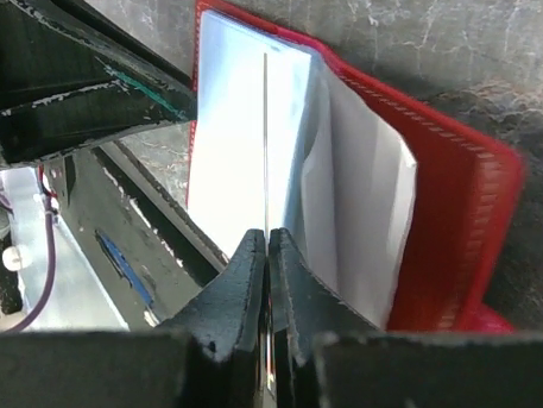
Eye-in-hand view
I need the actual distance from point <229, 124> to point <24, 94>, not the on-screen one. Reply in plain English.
I'd say 3.2 inches.
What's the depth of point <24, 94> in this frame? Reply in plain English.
I'd estimate 7.6 inches.
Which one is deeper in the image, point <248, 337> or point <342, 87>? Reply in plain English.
Point <342, 87>.
